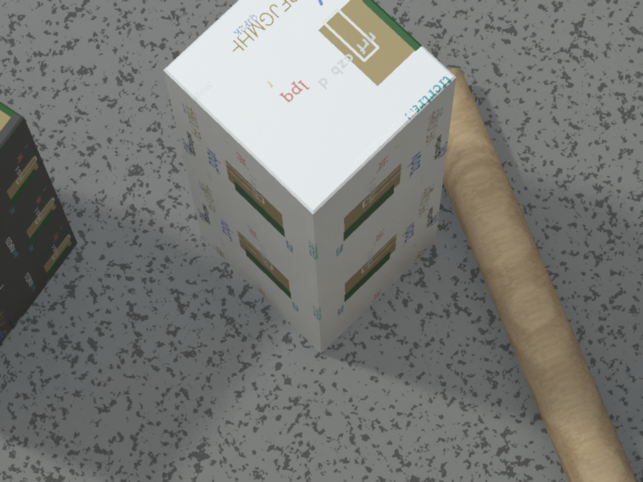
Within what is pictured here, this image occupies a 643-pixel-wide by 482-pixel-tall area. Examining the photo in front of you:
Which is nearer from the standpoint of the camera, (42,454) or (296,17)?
(296,17)

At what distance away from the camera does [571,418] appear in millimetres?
915

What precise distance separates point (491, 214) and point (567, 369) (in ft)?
0.23

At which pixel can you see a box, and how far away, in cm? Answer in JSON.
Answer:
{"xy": [313, 152], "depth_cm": 75.7}

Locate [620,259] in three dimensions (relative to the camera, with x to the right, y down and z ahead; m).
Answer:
(0.122, 0.008, 0.958)

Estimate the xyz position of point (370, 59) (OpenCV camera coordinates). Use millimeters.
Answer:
(16, -59, 766)

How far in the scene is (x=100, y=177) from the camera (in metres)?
0.97

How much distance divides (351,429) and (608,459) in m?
0.10

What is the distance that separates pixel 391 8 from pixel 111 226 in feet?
0.49

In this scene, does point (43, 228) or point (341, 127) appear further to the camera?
point (43, 228)

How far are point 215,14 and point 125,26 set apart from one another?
0.125 feet

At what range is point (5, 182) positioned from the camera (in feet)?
2.72

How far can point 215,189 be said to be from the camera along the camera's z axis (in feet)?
2.81

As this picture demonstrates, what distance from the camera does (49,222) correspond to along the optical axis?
90.7cm

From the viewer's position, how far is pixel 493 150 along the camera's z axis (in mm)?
950

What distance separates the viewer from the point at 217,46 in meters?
0.77

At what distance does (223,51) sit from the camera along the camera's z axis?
0.77 metres

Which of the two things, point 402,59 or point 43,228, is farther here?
point 43,228
